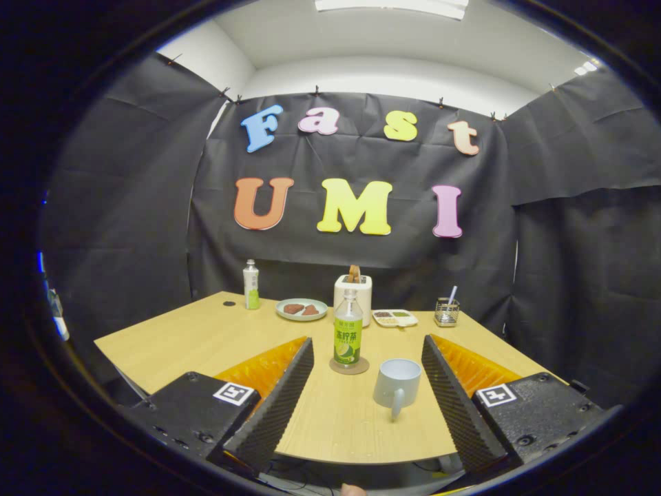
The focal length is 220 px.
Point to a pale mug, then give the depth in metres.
[397, 384], 0.28 meters

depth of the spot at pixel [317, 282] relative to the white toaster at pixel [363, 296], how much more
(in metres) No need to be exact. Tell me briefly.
Around 0.33 meters deeper.

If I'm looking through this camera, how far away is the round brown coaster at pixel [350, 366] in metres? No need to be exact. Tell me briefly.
Close to 0.43 meters.

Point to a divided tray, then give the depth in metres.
[394, 317], 0.75 meters

